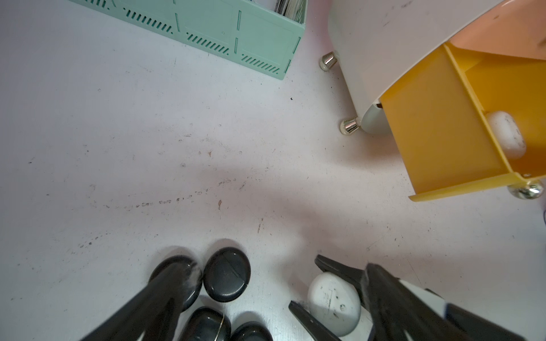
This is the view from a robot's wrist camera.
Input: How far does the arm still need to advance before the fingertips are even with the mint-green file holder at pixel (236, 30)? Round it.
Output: 24 cm
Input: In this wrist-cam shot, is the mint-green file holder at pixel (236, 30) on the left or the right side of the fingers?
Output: left
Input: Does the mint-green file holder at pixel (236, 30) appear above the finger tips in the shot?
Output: yes
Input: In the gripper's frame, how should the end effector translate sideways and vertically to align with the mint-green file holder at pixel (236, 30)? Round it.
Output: left: 5 cm, up: 13 cm
